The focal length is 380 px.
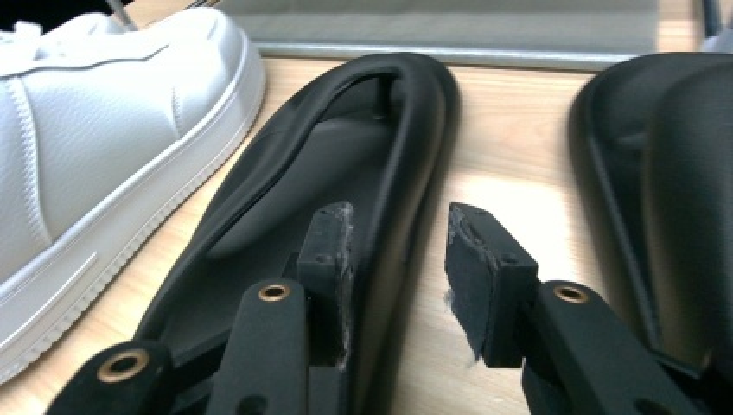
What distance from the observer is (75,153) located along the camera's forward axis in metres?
0.167

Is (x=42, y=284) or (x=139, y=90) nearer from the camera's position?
(x=42, y=284)

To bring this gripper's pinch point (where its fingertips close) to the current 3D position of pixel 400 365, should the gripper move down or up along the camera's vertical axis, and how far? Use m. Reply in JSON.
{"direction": "down", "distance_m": 0.052}

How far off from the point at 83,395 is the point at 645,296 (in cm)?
13.7

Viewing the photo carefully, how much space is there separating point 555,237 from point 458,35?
0.180 meters

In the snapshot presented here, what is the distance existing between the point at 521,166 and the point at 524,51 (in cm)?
10.0

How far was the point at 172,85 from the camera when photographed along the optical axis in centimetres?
21.1

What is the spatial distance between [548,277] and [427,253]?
50mm

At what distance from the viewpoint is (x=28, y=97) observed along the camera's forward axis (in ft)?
0.510

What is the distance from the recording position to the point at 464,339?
0.141m

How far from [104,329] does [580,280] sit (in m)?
0.212

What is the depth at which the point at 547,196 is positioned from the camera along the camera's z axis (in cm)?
17.5

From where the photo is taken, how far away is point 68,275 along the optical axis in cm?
17.1

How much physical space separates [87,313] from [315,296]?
17.4cm

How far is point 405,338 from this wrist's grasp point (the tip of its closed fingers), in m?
0.056

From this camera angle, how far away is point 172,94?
0.210m

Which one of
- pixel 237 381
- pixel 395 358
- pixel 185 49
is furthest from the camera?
pixel 185 49

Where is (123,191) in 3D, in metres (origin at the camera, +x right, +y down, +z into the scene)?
(-0.122, -0.008, 0.188)

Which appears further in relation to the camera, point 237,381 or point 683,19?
point 683,19

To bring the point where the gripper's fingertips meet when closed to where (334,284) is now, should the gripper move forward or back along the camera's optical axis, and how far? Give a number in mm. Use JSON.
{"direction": "back", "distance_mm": 39}

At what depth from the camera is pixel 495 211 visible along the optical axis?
176 millimetres

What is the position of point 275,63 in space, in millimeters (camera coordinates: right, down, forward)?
(-77, -122, 318)

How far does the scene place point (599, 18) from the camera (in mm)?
254

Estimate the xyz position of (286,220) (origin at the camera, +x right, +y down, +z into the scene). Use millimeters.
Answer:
(-38, 6, 178)

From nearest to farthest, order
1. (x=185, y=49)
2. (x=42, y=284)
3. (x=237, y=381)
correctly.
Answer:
(x=237, y=381) → (x=42, y=284) → (x=185, y=49)

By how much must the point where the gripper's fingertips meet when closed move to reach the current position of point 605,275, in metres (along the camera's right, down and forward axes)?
(0.081, 0.019, 0.028)

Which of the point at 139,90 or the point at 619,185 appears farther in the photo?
the point at 139,90
